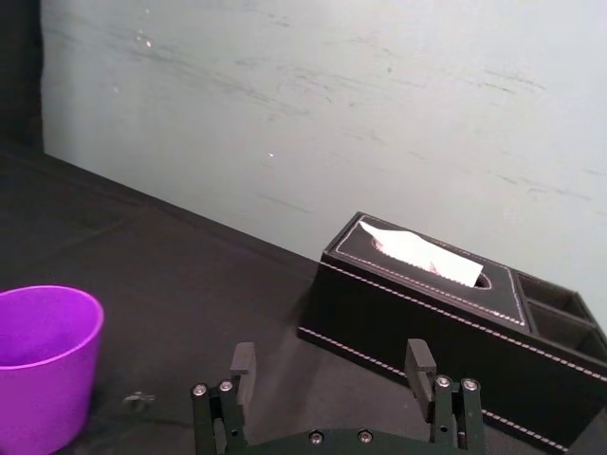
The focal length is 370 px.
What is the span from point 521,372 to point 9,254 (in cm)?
46.9

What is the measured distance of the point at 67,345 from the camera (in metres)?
0.236

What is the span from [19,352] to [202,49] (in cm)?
66.2

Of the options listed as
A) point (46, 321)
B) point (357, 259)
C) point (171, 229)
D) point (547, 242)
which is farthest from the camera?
point (547, 242)

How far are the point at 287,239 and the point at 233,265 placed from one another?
1.205 ft

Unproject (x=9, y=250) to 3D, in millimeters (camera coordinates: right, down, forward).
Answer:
(-294, 17, 365)

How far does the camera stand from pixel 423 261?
0.344 meters

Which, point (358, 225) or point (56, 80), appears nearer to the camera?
point (358, 225)

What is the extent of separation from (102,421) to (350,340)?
19.9 cm

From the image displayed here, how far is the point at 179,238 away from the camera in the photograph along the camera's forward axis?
0.463 meters

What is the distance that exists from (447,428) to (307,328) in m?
0.221

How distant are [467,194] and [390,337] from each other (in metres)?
0.410

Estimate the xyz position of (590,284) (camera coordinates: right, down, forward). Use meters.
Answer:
(0.477, 0.087, 0.623)

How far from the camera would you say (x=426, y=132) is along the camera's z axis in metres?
0.629

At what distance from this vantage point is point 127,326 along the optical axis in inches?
12.46

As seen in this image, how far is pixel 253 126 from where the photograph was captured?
741 millimetres

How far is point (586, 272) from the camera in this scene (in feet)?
2.026

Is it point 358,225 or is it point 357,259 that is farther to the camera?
point 358,225

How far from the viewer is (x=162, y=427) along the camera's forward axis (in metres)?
0.246

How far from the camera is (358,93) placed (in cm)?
64.8

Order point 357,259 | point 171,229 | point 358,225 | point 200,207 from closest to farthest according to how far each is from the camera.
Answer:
1. point 357,259
2. point 358,225
3. point 171,229
4. point 200,207

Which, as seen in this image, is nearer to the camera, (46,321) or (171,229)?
(46,321)

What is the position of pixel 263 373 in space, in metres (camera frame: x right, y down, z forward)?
(-0.036, 0.116, 0.307)
